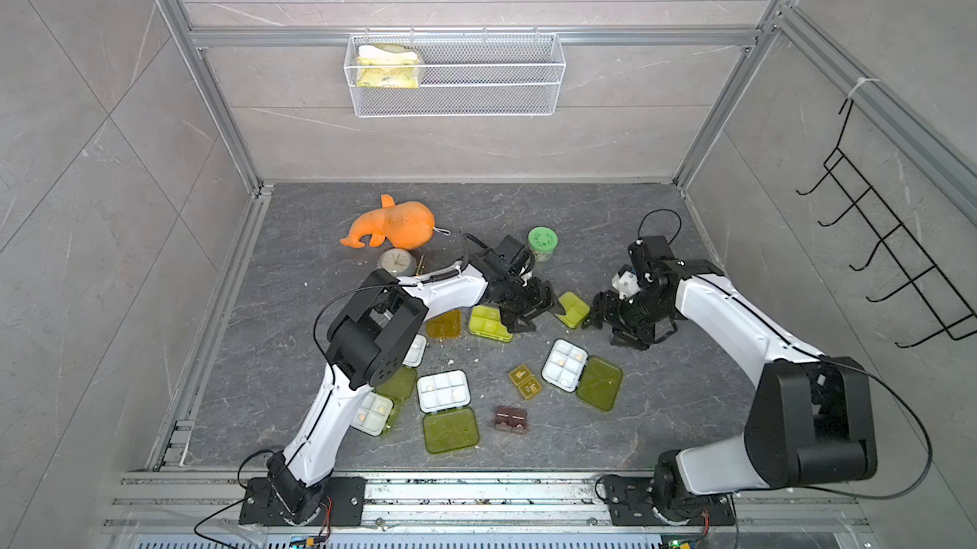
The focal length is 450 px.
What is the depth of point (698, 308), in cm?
58.9
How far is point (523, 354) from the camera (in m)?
0.92
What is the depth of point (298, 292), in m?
1.02
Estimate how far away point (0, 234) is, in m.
0.56
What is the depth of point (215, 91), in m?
1.02
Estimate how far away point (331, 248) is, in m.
1.10
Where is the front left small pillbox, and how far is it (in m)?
(374, 412), 0.837 m
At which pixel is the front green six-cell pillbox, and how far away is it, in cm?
(450, 422), 83.7 cm
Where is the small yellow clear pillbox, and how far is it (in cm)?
(521, 375), 87.4 cm
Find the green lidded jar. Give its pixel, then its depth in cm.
(542, 241), 104.0 cm
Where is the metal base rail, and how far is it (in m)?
(175, 519), 0.739 m
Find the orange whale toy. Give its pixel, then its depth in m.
(408, 225), 1.037 m
